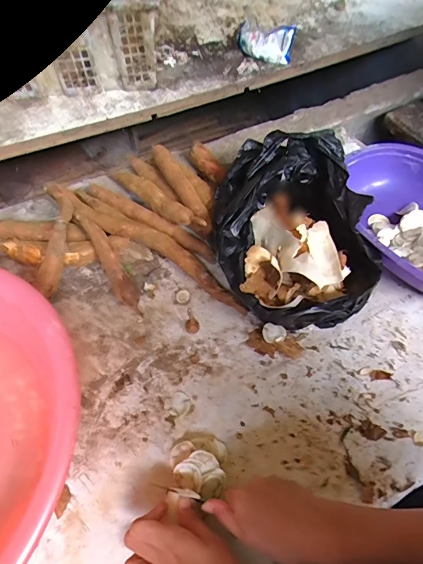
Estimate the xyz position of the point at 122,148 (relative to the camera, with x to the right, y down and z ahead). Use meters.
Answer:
(-0.349, -0.519, 1.520)

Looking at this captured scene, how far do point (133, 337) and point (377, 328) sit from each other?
327mm

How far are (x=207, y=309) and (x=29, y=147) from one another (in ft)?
1.52

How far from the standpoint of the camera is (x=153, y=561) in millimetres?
344

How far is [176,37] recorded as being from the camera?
3.031 ft

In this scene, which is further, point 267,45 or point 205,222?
point 267,45

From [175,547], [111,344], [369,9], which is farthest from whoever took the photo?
[369,9]

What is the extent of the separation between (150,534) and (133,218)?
43.5 cm

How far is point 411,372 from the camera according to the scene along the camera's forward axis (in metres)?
0.48

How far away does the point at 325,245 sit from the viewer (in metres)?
0.54

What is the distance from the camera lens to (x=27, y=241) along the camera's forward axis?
0.58 meters

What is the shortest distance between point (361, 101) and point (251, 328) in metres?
0.58

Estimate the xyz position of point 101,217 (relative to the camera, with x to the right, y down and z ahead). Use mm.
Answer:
(-168, -98, 594)

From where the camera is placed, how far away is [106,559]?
0.39 meters

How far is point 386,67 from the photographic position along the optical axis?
3.401 ft

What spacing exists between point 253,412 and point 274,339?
10.0 centimetres

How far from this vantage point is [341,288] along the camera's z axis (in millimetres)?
525

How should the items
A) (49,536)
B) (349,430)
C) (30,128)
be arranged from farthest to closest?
(30,128)
(349,430)
(49,536)

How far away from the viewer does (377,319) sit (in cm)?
52.8

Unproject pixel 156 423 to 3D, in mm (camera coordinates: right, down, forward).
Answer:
(-65, 167, 459)

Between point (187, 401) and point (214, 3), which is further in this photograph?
point (214, 3)

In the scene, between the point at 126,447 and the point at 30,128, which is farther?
the point at 30,128

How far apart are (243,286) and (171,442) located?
0.665 feet
